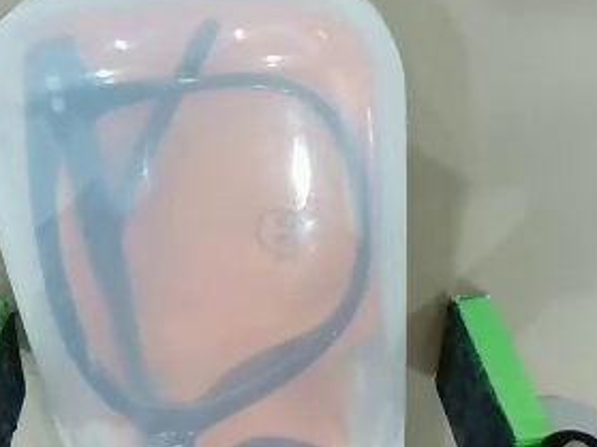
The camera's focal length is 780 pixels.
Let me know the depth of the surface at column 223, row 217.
11.7 centimetres
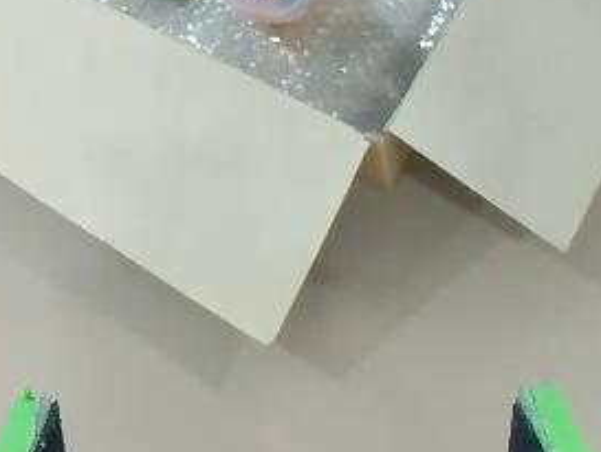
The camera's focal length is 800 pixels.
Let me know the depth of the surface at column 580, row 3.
42.5 centimetres
